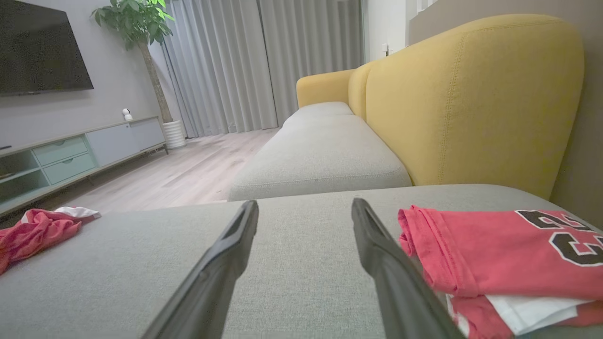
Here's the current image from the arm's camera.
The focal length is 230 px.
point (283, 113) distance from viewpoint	3.8 meters.
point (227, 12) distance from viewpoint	3.2 meters.
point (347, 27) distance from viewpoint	3.2 meters.
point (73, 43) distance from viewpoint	2.1 meters.
